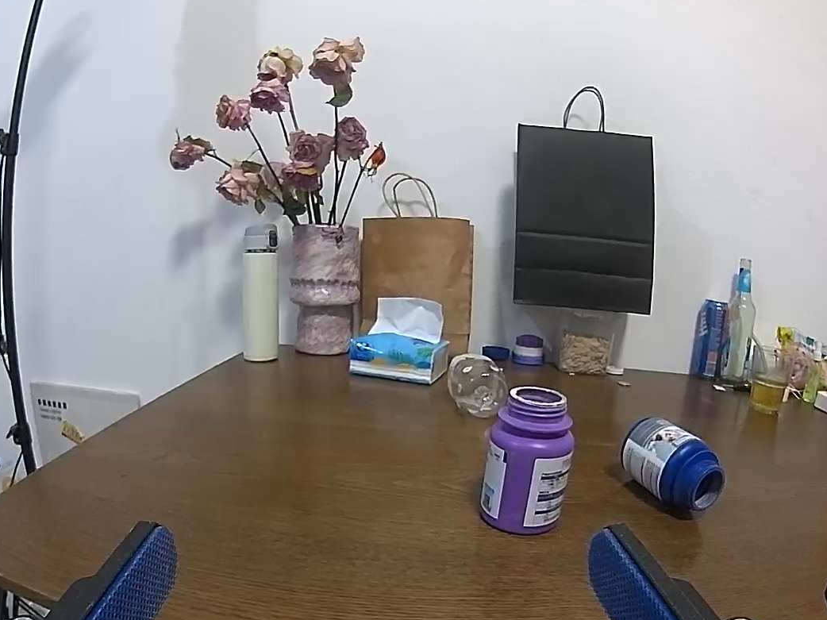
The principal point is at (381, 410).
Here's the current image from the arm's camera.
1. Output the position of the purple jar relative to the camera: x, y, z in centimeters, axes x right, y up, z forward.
[10.2, -4.0, 32.0]
